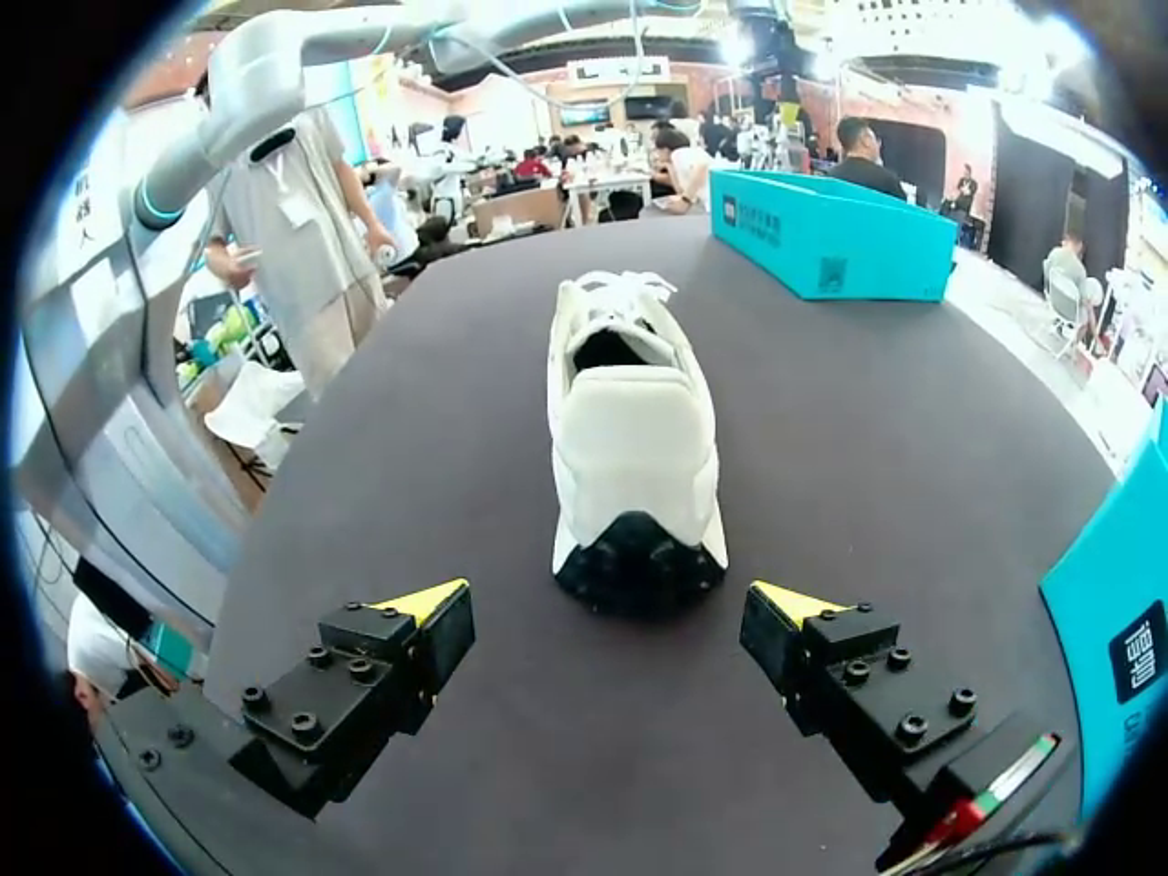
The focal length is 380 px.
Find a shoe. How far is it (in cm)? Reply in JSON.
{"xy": [628, 440], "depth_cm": 11.9}
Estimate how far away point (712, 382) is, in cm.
31.2
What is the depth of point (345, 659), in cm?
5.9
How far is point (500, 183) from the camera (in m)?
2.226
